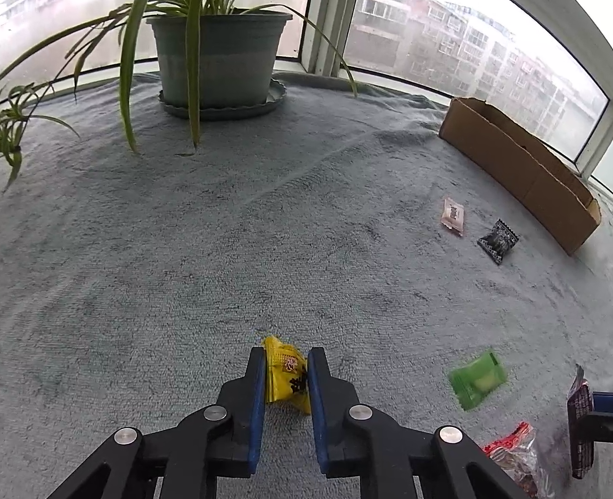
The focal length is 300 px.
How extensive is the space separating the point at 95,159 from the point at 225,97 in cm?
13.7

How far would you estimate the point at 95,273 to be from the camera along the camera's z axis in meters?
0.138

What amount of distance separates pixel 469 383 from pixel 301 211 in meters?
0.151

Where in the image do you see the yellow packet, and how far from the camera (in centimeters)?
[287,377], 10.7 centimeters

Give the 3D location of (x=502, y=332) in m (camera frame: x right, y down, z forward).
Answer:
(0.136, 0.052, 0.164)

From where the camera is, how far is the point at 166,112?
27.4 centimetres

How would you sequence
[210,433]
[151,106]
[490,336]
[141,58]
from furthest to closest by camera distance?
[141,58]
[151,106]
[490,336]
[210,433]

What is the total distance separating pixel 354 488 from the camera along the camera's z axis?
0.310ft

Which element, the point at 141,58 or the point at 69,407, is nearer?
the point at 69,407

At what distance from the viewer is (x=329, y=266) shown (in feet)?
0.563

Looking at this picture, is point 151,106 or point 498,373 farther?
point 151,106

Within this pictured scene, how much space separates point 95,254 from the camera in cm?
14.6

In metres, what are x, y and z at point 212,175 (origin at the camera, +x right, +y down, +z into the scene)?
(-0.069, -0.057, 0.209)

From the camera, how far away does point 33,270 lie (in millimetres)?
128

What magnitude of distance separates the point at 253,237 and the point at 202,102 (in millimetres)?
174

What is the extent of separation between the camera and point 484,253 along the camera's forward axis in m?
0.213

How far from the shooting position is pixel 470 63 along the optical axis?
429 millimetres
